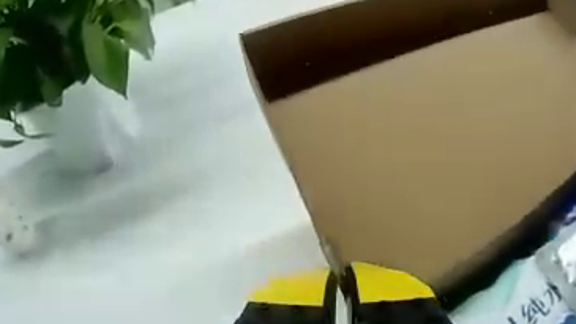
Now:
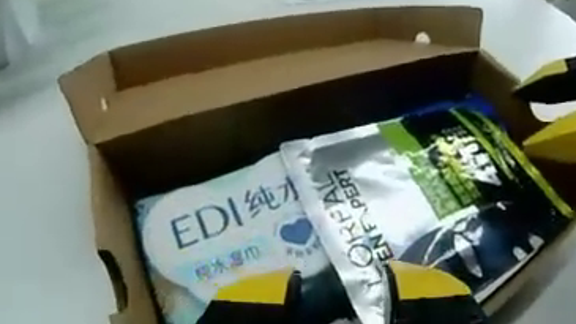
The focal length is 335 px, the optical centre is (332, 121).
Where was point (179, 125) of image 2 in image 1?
[458, 267]
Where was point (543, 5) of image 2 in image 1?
out of view
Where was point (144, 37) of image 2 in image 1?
hidden
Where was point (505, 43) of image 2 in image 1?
out of view
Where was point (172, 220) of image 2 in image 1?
out of view
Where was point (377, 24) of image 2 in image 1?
hidden
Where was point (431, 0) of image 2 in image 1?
hidden
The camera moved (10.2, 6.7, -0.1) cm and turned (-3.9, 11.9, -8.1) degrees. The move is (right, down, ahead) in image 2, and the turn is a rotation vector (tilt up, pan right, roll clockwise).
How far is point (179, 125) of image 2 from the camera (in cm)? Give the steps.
Match in image 1: (458, 267)
Lens distortion: too large to triangulate
Estimated depth ~ 16.4 cm
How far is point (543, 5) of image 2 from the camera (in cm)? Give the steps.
Match in image 1: out of view, so can't triangulate
Estimated depth ~ 70.6 cm
